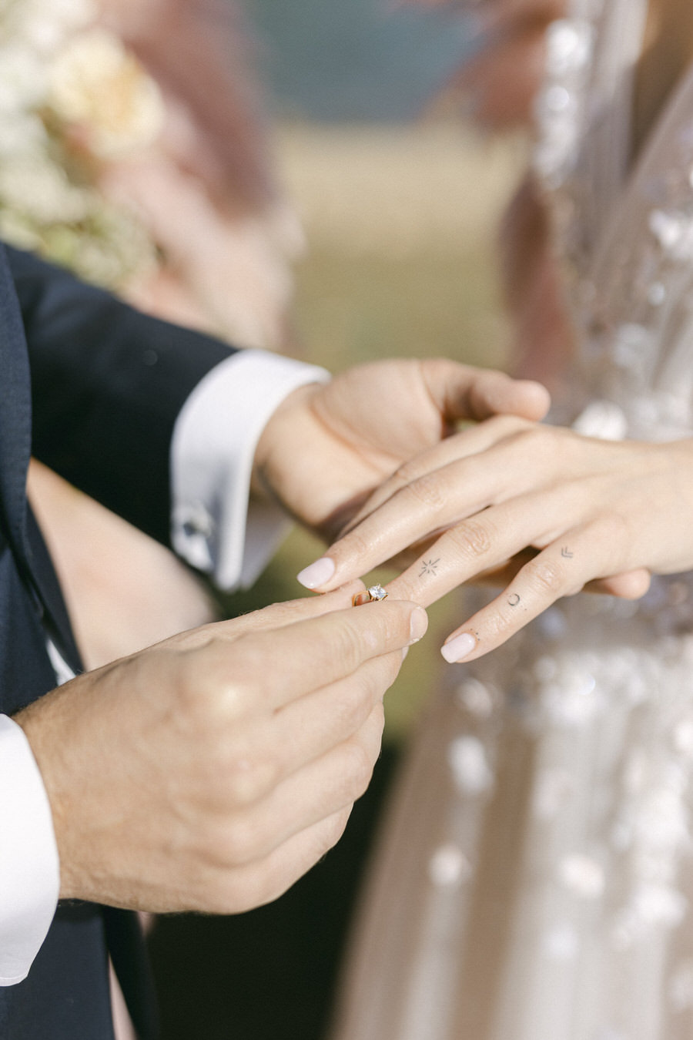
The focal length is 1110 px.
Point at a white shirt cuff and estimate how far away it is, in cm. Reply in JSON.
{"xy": [229, 465], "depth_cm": 49.5}
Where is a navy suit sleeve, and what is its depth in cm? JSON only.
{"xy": [107, 390], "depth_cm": 50.5}
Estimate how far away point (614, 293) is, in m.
0.558
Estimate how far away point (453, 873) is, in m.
0.629
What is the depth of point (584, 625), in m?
0.575
